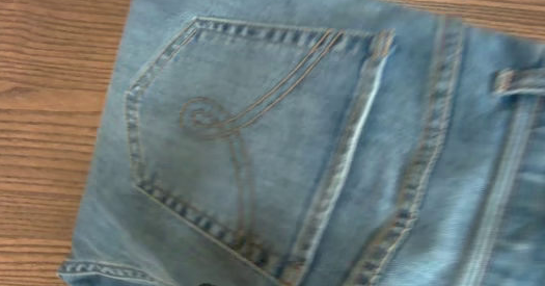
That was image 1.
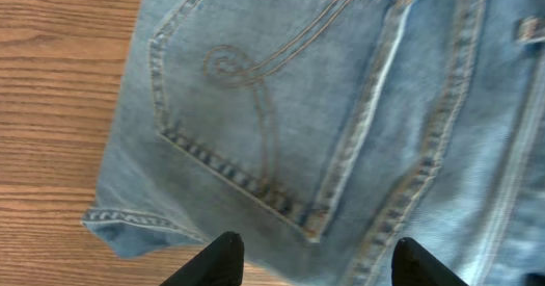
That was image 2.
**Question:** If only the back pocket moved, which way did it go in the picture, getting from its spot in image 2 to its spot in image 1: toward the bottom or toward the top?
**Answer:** Toward the bottom

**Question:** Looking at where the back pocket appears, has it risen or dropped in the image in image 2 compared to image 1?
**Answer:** Risen

